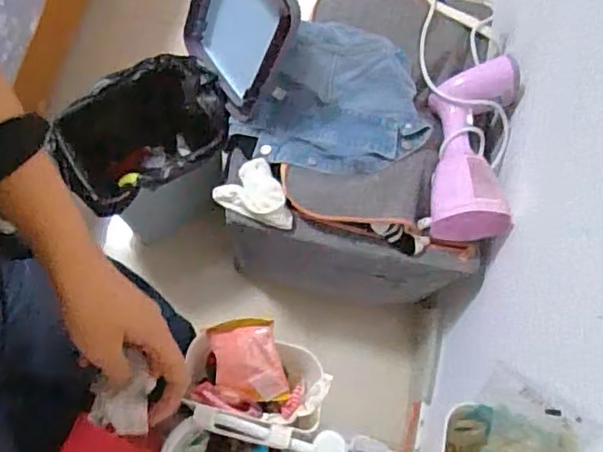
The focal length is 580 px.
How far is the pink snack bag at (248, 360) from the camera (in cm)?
44.1
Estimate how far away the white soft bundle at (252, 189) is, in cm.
91.0
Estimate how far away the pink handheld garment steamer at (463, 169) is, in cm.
89.9
